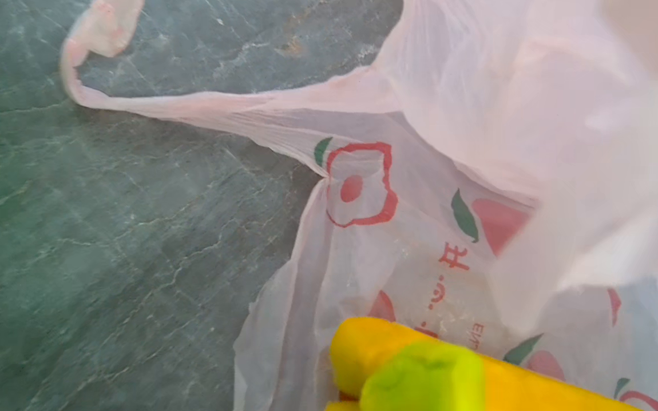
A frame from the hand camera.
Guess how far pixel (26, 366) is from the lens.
13.8 centimetres
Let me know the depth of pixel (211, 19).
23.8 centimetres
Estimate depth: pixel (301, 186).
22.1 centimetres
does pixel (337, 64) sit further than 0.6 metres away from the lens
Nope
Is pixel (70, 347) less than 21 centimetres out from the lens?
Yep
